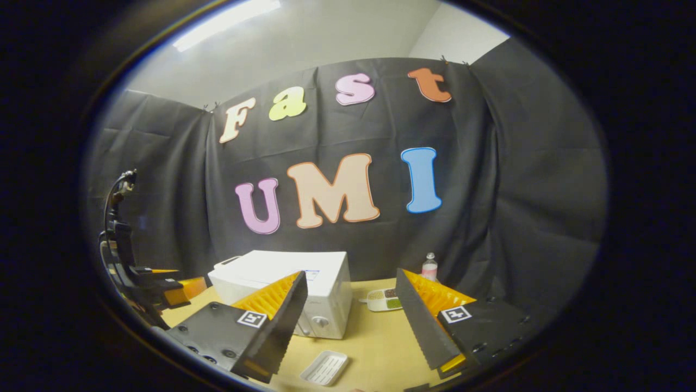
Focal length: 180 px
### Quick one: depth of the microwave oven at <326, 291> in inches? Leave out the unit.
13.2

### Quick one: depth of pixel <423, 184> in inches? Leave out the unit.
25.8

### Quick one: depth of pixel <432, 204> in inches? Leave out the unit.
26.0

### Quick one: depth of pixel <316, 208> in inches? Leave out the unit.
28.6

